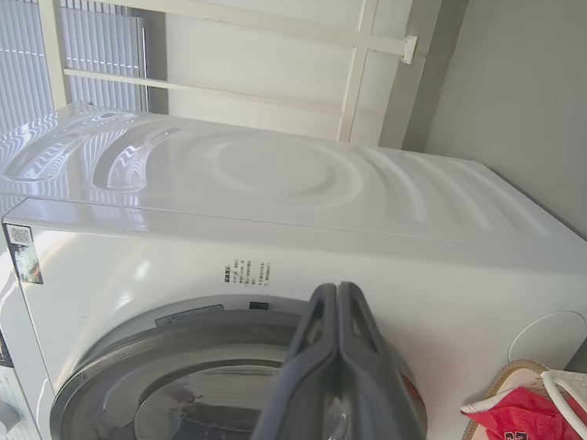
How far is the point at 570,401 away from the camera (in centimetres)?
35.8

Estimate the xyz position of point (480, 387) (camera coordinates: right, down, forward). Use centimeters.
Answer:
(23.9, 21.5, 45.7)

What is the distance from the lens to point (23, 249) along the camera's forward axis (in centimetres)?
37.1

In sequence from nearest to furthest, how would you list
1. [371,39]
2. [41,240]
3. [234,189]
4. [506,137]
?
[41,240] < [234,189] < [506,137] < [371,39]

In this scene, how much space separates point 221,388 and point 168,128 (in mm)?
385

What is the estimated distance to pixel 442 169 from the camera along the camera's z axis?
595 mm

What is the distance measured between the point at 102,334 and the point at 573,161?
2.040 feet

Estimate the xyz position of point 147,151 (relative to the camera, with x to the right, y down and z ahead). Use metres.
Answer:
(-0.191, -0.090, 0.523)

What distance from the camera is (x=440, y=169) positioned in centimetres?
58.8

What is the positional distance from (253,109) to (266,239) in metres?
0.69

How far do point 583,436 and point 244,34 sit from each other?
37.55 inches

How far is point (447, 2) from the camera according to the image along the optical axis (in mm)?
762

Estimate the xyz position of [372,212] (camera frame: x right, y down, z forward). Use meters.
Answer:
(0.094, -0.008, 0.443)

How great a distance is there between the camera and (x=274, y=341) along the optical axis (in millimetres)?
370

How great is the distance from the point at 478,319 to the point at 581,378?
11.8cm

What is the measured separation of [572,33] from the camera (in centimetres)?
49.8

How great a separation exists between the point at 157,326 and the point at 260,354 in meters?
0.11

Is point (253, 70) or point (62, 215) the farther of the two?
point (253, 70)

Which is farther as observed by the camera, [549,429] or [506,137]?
[506,137]

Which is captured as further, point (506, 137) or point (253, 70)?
point (253, 70)

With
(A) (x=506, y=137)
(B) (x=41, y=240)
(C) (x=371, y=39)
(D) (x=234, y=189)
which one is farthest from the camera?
(C) (x=371, y=39)

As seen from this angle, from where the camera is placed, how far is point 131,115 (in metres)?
0.64

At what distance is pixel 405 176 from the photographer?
54.7 centimetres
